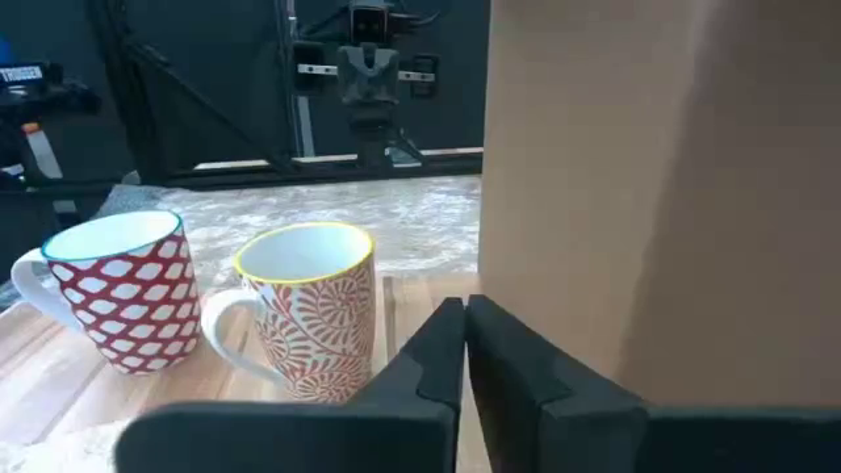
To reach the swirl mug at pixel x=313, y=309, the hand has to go left.
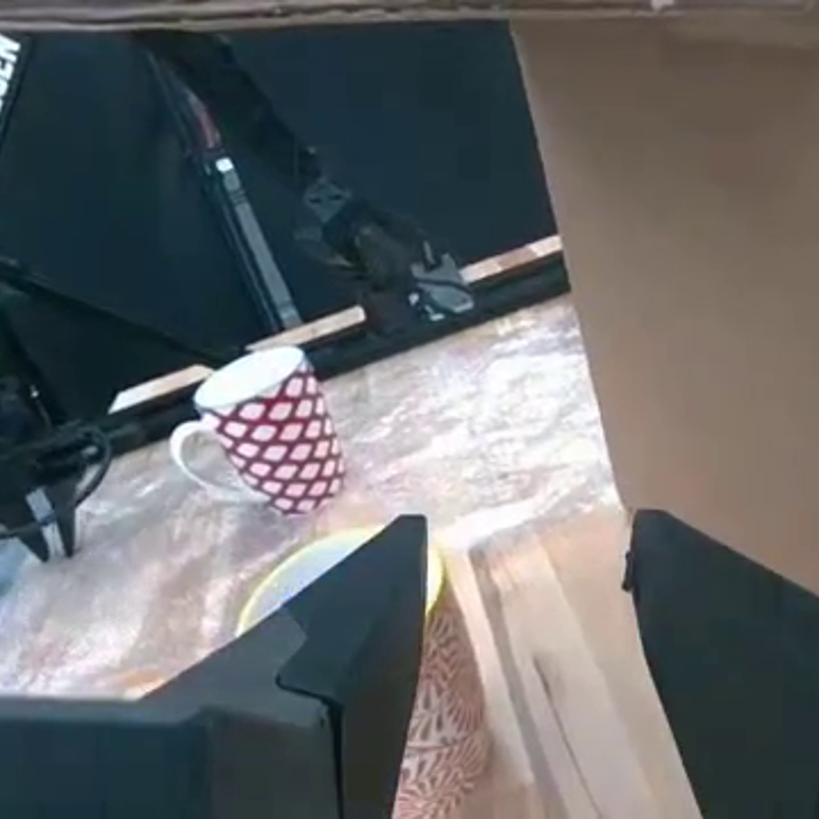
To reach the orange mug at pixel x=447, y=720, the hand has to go left.
